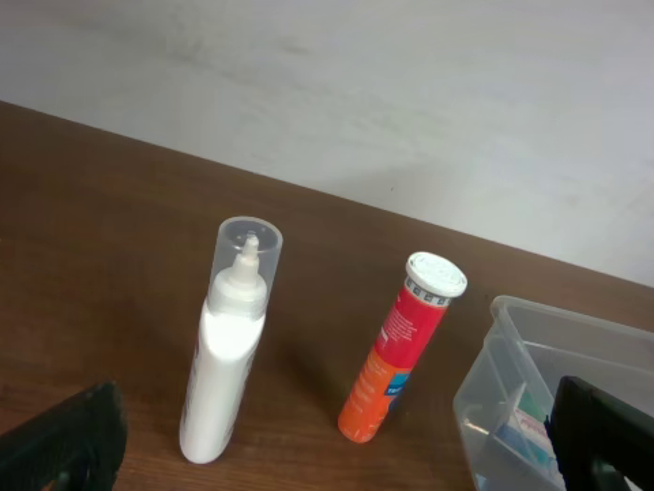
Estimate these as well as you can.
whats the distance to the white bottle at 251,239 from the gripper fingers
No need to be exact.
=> Approximately 12 centimeters
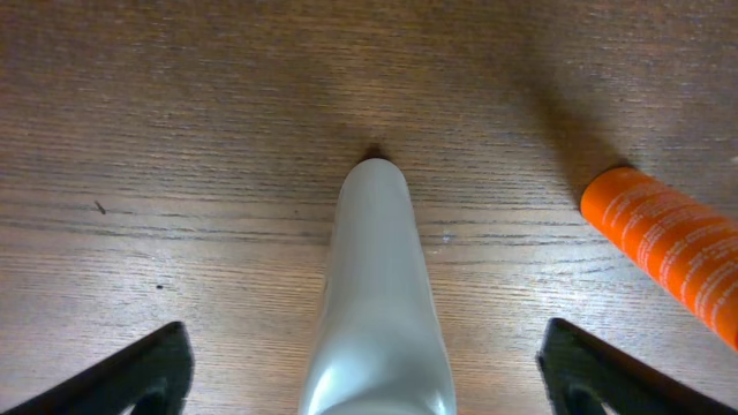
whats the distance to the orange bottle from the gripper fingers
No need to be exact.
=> Approximately 10 centimeters
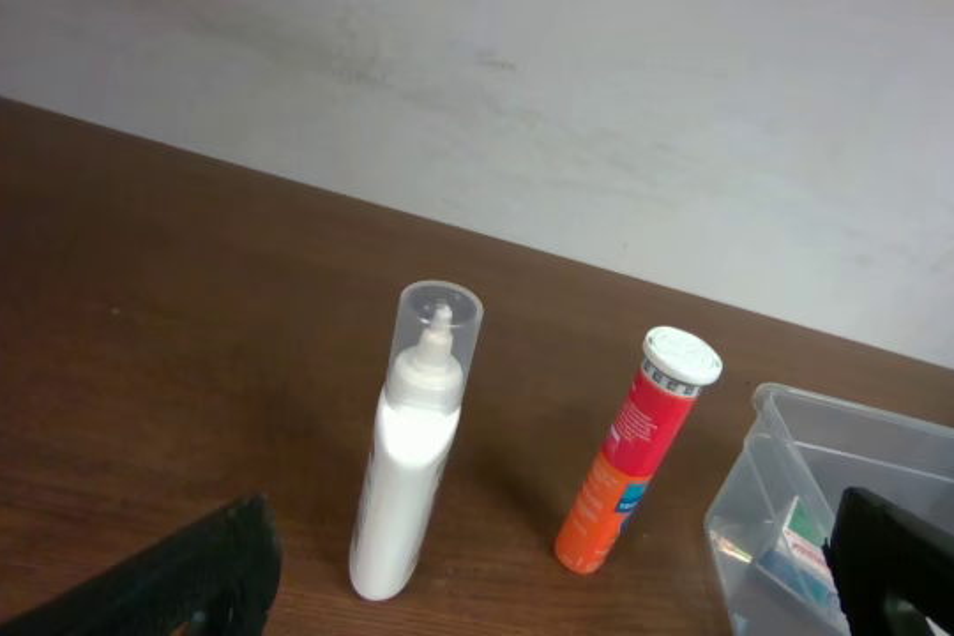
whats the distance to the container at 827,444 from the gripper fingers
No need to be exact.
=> Approximately 28 centimeters
